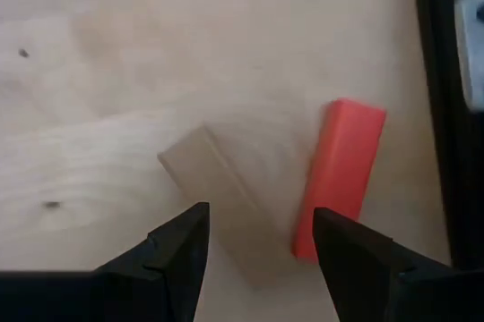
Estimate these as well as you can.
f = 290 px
What is the lateral distance, with direction, from the gripper tips to the black rail @ (448, 134)?
right by 9.2 cm
Suppose you drive the end effector forward by 5.6 cm. Would you still come up short of the red block @ (340, 179)? True or false?
false
Say whether the arm needs to shift left or right to align with the red block @ (340, 179).
right
L/R offset to the tan block @ (225, 215) from the tips?
left by 1.5 cm
From the tips of the fingers, how far forward along the approach axis is the black rail @ (448, 134)?
3.8 cm
